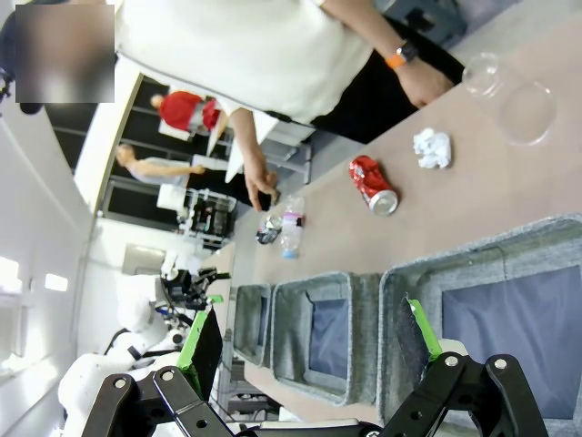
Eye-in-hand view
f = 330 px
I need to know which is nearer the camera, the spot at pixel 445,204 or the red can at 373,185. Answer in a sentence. Of the spot at pixel 445,204 and the red can at 373,185, the one in front from the camera's view is the spot at pixel 445,204.
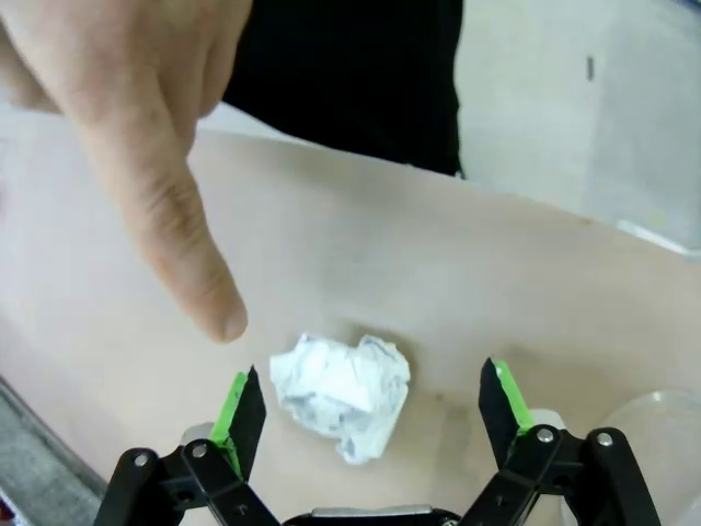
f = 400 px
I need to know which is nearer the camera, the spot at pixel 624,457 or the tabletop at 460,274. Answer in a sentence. Of the spot at pixel 624,457 and the tabletop at 460,274, the one in front from the camera's view is the spot at pixel 624,457.
